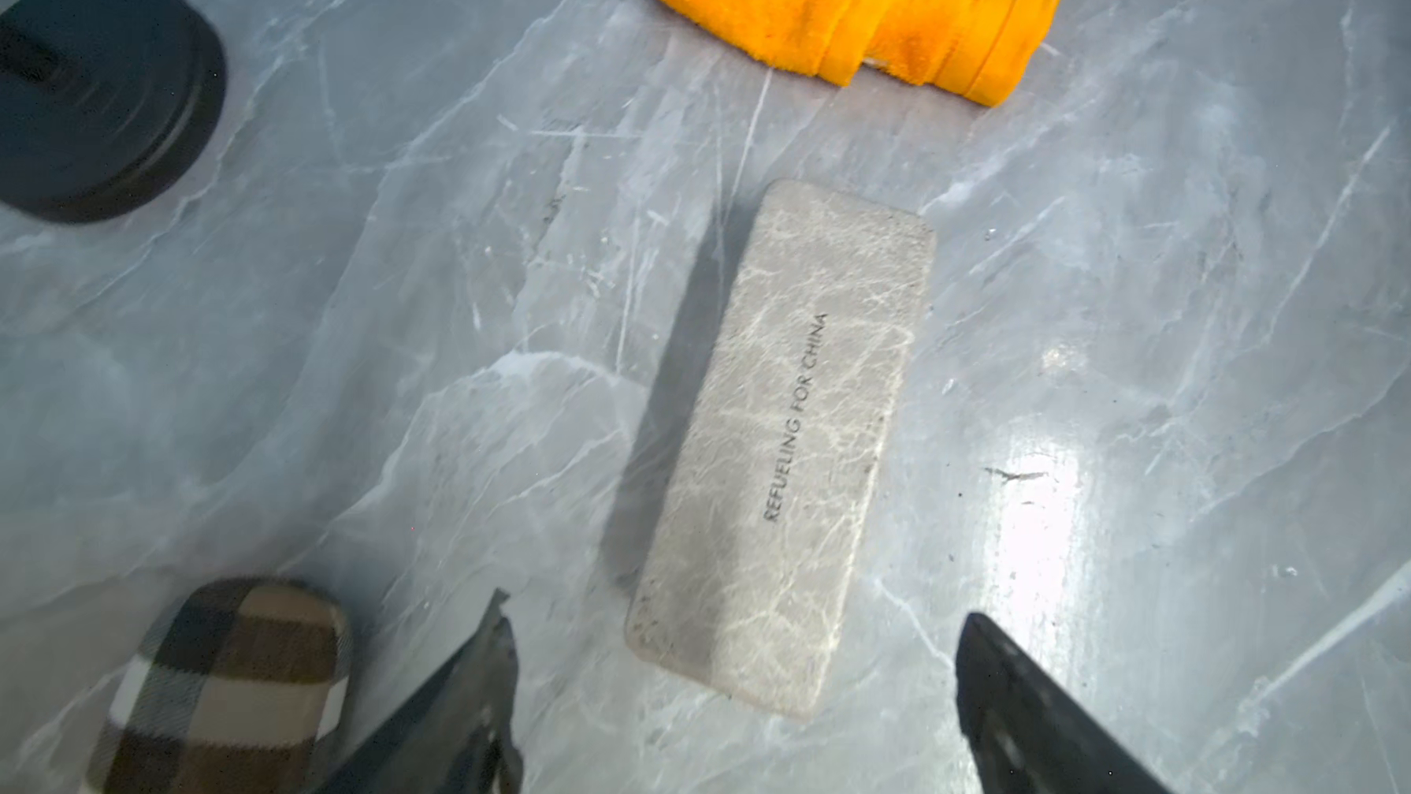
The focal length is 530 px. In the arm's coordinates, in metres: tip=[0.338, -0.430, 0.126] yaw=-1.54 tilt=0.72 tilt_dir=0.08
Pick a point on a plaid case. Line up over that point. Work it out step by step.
Plaid case: pixel (221, 698)
Going straight down, the gripper lands at: (752, 577)
Error right in the image ~ -0.161 m
Error up in the image ~ -0.032 m
Image right, in the arm's axes = (cos(yaw), sin(yaw)) = (cos(-1.54), sin(-1.54)) = (0.031, -1.000)
Image up, in the arm's axes = (-sin(yaw), cos(yaw)) = (1.000, 0.031)
Move = error right * image right + error up * image up = -0.161 * (0.031, -1.000) + (-0.032) * (1.000, 0.031) = (-0.037, 0.160) m
New position = tip + move = (0.338, -0.430) + (-0.037, 0.160) = (0.301, -0.270) m
Distance to move = sqrt((-0.037)**2 + 0.160**2) = 0.164 m
Lined up to begin with (within 0.02 m)? 0.164 >= 0.02, so no
